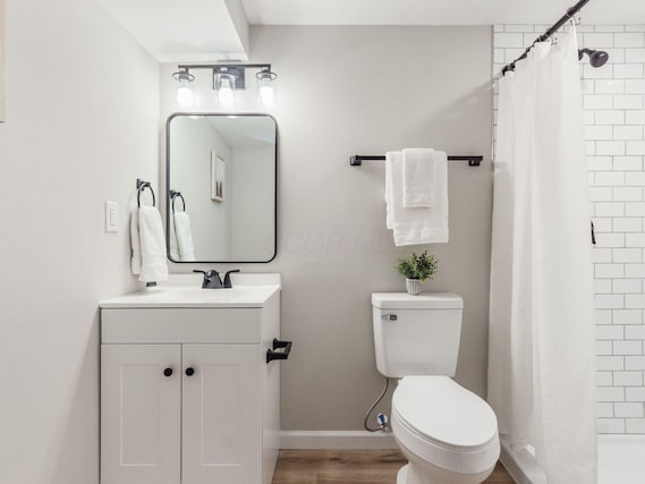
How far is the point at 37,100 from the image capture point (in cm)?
114

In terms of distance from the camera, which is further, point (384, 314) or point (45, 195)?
point (384, 314)

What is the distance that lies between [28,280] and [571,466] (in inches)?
74.7

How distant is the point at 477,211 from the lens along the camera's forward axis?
1.97 m

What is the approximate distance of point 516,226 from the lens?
1.70 metres

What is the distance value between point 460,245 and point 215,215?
1279mm

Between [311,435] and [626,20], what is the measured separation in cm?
267

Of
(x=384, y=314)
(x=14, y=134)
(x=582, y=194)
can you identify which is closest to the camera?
(x=14, y=134)

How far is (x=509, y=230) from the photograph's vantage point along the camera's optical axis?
1824 mm

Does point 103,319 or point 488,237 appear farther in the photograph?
point 488,237

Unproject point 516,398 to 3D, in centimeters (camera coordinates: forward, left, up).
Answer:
(171, -89, -71)

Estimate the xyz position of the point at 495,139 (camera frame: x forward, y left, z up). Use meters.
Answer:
(1.95, -0.90, 0.53)

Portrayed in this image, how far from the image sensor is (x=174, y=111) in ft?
6.57

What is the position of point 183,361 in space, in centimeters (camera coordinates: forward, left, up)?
(141, 51, -43)

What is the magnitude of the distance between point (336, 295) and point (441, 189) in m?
0.75

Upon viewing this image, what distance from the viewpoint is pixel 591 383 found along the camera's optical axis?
1.35 meters

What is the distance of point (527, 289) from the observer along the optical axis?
1661 millimetres

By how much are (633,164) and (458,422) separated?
163cm

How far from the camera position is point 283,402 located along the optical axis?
1999mm

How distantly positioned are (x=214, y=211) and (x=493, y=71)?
1.61 meters

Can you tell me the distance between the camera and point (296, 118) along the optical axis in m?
1.98

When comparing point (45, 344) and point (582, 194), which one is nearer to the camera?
point (45, 344)

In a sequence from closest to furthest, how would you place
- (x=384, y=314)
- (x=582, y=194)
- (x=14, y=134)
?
(x=14, y=134) → (x=582, y=194) → (x=384, y=314)
